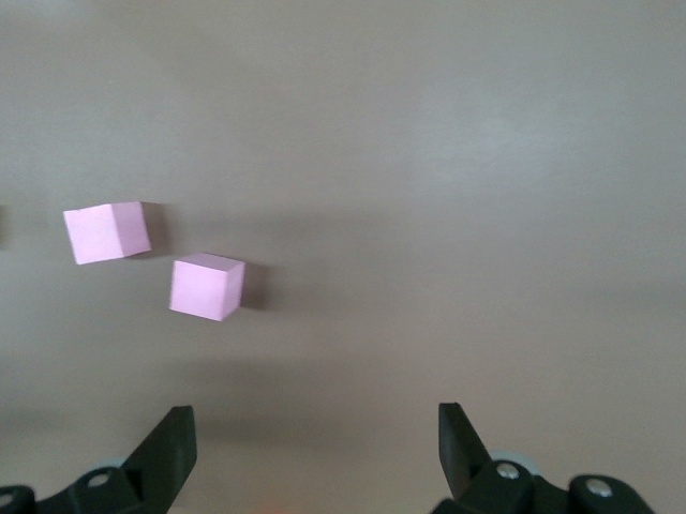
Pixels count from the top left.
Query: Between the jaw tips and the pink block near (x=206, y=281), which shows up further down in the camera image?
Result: the jaw tips
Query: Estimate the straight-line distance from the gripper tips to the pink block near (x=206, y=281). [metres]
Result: 0.339 m
